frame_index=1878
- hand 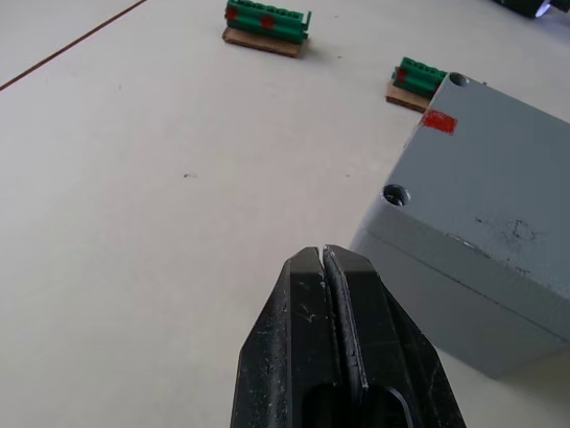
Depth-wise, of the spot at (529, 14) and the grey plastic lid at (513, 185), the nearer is the grey plastic lid at (513, 185).
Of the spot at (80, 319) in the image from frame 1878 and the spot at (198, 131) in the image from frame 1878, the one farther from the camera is the spot at (198, 131) in the image from frame 1878.
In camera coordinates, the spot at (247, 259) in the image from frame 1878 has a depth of 162 millimeters.
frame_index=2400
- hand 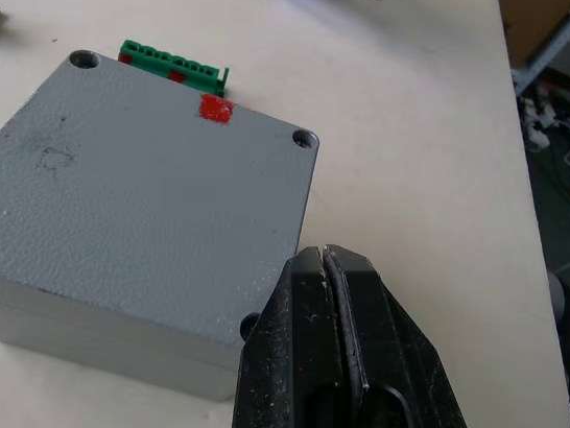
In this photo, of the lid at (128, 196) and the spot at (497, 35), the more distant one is the spot at (497, 35).
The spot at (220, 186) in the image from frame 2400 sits 106 millimeters from the camera.
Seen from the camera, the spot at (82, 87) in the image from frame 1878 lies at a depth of 204 millimeters.
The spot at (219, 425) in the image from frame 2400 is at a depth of 126 millimeters.
